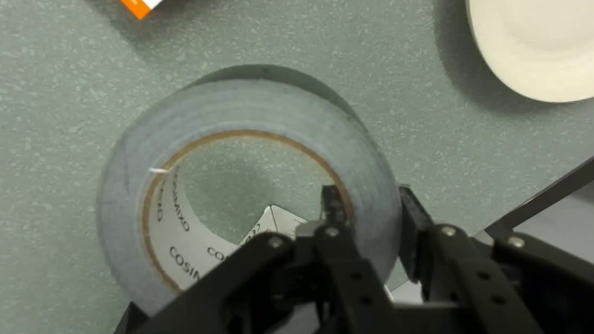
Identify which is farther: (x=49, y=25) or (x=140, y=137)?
(x=49, y=25)

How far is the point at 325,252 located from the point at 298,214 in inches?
10.96

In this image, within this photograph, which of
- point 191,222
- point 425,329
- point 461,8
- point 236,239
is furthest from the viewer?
point 236,239

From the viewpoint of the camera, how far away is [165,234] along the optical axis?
6.76 inches

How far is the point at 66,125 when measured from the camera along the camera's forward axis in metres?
0.300

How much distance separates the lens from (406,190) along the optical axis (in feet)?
0.544

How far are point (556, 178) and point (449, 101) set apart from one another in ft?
0.621

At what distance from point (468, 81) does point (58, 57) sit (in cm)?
33.6

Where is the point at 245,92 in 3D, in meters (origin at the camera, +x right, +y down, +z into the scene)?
(-0.018, -0.026, 0.138)

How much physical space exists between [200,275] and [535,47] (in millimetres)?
344

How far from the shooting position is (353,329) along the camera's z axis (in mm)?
79

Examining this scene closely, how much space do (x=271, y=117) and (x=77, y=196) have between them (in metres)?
0.263

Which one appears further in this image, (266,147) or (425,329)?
(266,147)

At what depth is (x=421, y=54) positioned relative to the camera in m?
0.340

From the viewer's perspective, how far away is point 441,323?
3.59 inches

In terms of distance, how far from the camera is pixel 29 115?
29.1 centimetres

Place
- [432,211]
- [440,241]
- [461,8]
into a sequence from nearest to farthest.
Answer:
[440,241], [461,8], [432,211]

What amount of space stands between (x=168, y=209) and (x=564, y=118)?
41.3 centimetres

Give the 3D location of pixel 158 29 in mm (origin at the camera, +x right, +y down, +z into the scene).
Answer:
(-99, -98, 283)

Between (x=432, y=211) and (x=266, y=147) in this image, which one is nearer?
(x=266, y=147)

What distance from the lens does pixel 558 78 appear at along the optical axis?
36.2 cm

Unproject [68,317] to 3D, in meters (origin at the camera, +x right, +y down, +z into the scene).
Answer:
(-0.226, 0.149, 0.390)

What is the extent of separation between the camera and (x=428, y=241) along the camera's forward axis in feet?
0.435
